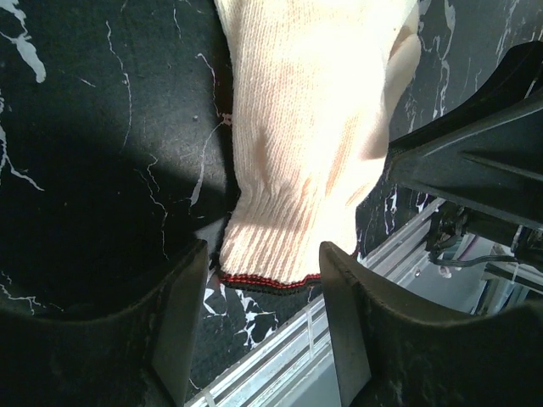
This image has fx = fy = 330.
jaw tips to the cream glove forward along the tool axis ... 4.6 centimetres
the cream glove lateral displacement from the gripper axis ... right: 2.5 centimetres
